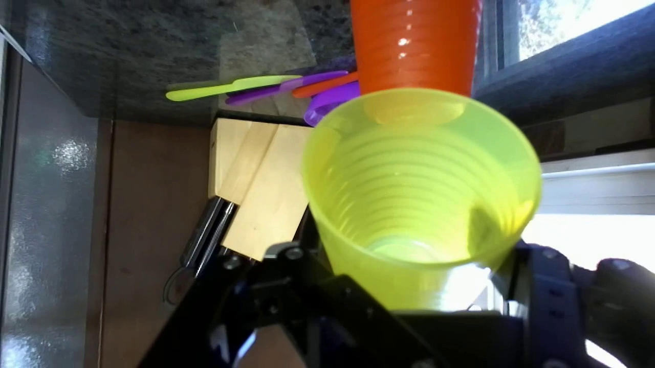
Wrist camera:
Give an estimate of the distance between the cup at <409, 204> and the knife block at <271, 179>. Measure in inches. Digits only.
15.2
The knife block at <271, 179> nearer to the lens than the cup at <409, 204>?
nope
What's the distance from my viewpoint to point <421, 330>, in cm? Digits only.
8.9
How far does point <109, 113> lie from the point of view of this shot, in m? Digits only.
0.555
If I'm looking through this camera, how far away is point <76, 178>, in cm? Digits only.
59.1
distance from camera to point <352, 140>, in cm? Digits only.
16.8
